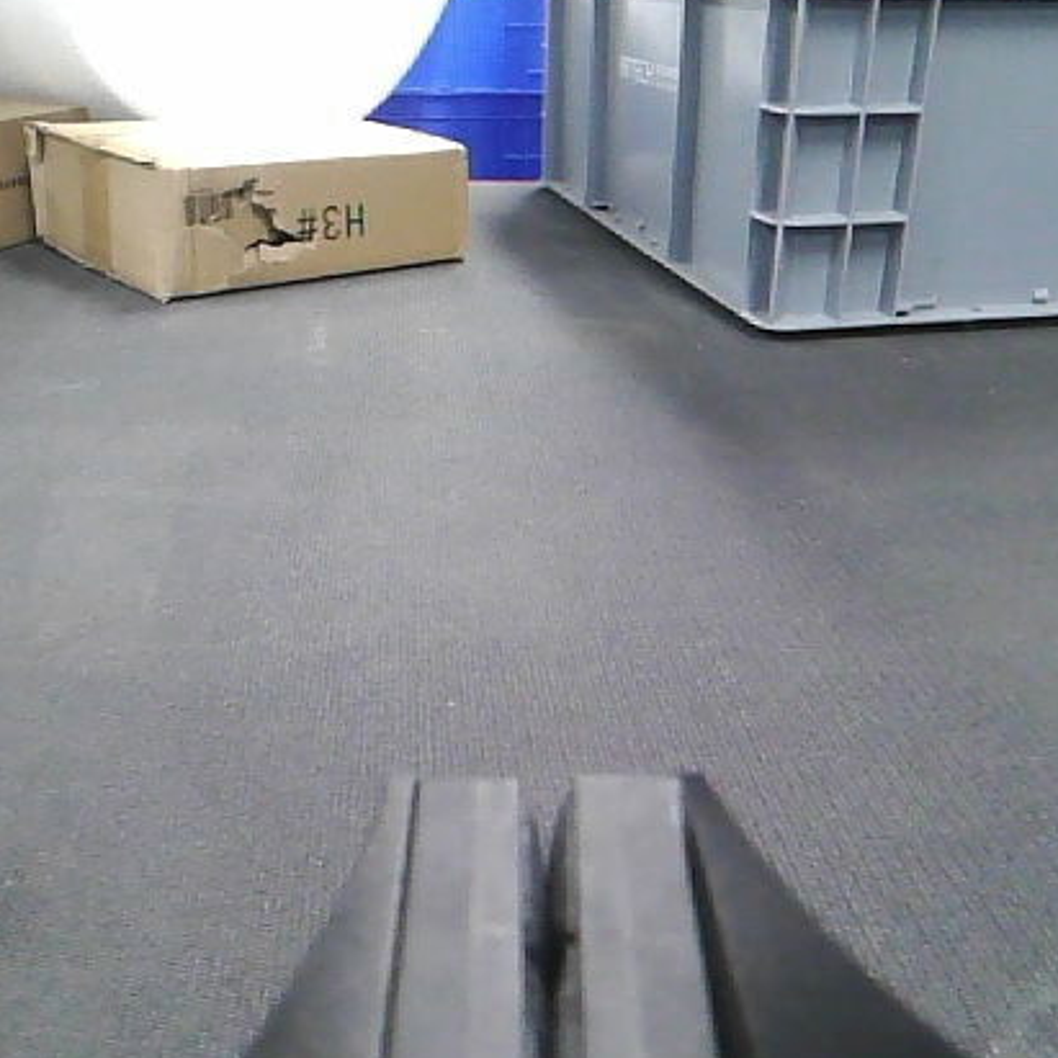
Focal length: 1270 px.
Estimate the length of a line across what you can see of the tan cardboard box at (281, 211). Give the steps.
True span ≈ 32.0 cm
Opposite edges: (37, 211), (467, 211)
Span in the image = 467 − 37 = 430 px
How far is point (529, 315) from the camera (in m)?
0.82
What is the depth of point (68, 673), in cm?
41.8
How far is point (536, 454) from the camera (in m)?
0.60
